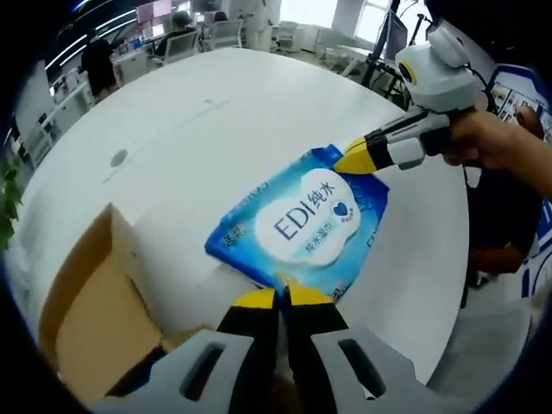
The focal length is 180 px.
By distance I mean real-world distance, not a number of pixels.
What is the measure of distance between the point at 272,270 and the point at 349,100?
0.45 meters

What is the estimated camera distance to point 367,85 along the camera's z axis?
633 mm

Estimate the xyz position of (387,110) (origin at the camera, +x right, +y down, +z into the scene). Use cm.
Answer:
(30.1, -27.3, 41.0)

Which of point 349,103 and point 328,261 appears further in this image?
point 349,103

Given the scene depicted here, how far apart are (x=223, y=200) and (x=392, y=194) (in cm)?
23.7

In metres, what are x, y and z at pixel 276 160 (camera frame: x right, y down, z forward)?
(-0.009, -0.060, 0.241)

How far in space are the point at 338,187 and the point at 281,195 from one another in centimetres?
6.0

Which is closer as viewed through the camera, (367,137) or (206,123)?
(367,137)

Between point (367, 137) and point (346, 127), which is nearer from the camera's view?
point (367, 137)

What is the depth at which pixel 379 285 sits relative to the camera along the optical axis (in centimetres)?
16.9

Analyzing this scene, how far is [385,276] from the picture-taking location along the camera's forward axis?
17.5cm

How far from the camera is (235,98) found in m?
0.32

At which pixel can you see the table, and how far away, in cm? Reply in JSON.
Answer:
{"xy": [215, 112], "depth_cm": 29.1}

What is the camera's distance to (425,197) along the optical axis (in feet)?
0.82

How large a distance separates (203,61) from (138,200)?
2.113 ft

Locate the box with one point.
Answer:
(90, 319)

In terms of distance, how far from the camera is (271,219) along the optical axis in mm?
149

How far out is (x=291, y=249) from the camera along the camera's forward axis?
13.9 centimetres

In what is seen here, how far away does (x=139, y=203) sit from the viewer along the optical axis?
7.16 inches
